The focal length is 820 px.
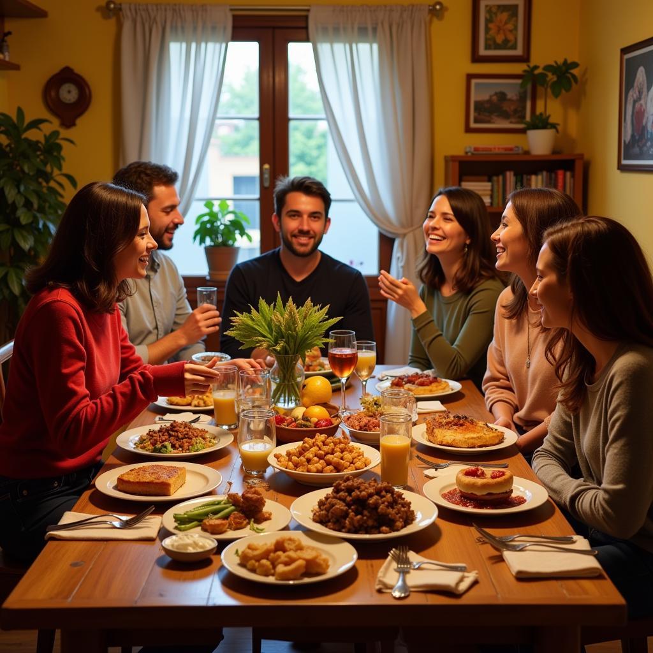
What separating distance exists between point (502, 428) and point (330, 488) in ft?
2.11

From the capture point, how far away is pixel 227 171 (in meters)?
5.26

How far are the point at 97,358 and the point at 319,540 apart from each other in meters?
0.95

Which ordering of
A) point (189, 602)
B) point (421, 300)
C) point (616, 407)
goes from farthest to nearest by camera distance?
point (421, 300), point (616, 407), point (189, 602)

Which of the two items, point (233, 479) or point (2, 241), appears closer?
point (233, 479)

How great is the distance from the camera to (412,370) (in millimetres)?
2959

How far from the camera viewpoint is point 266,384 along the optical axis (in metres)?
2.11

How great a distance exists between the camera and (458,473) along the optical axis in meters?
1.70

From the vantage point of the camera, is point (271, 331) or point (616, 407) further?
point (271, 331)

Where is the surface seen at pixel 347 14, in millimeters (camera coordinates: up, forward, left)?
(1879, 4926, -129)

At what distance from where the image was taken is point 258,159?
17.1 feet

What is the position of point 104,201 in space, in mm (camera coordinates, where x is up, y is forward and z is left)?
(324, 2117, 573)

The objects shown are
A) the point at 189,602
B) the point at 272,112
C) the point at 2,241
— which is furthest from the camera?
the point at 272,112

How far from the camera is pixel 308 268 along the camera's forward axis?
11.7 ft

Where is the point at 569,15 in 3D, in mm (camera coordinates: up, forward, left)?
(1904, 5012, -1486)

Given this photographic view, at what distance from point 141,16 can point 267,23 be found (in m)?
0.75

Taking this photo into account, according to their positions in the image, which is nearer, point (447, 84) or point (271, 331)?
point (271, 331)

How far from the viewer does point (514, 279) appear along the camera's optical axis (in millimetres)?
2660

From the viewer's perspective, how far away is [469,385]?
110 inches

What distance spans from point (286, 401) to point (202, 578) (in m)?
0.97

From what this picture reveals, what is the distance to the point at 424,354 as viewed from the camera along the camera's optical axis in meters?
3.26

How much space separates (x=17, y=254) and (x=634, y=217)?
10.9 ft

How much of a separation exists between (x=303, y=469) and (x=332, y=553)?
357mm
